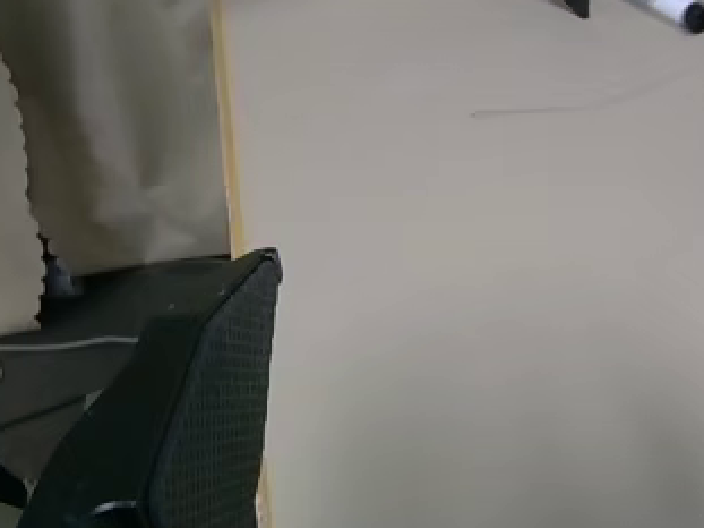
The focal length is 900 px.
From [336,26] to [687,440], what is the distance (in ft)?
0.889

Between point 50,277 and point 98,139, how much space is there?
0.814ft

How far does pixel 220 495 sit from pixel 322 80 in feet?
1.011

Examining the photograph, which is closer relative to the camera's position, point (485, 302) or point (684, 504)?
point (684, 504)

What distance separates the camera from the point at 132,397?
9.7 centimetres

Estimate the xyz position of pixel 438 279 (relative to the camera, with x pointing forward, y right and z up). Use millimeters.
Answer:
(292, 29, -5)

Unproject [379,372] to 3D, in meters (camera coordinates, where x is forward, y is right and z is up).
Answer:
(0.266, 0.009, -0.032)

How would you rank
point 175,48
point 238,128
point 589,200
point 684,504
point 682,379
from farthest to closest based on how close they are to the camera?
point 175,48 → point 238,128 → point 589,200 → point 682,379 → point 684,504

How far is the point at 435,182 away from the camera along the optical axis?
1.085 ft

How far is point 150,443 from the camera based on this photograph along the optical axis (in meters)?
0.090

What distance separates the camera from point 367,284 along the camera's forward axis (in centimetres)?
29.6

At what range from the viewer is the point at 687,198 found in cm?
30.8

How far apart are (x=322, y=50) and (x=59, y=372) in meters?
1.039

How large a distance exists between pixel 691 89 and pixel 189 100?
3.389ft

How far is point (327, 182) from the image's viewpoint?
1.110 feet

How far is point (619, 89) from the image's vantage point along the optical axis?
36.3cm

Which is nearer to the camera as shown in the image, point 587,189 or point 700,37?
point 587,189

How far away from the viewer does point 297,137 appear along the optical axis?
362 mm

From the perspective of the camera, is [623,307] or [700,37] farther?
[700,37]

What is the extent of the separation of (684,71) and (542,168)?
0.309 feet

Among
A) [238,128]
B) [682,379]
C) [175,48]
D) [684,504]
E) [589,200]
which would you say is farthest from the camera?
[175,48]

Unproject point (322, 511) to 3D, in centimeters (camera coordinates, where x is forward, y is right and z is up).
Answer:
(23.4, -0.7, -6.3)

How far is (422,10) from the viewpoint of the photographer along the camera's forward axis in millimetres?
431
